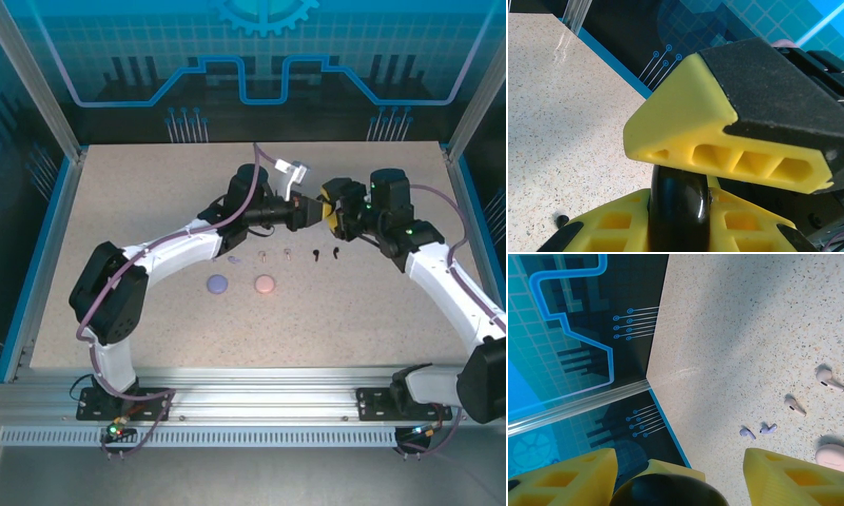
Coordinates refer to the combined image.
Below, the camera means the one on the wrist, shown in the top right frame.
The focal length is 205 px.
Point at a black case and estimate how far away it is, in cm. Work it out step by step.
Location: (679, 208)
Endpoints: (647, 208), (709, 208)
Span in the image = 709 - 647 = 62 px
Physical span ≈ 2.0 cm
Depth = focal length · physical span / span in the image = 205 · 2.0 / 62 = 6.6 cm
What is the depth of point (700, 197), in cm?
6.5
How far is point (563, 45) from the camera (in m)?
0.491
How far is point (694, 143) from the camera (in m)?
0.055
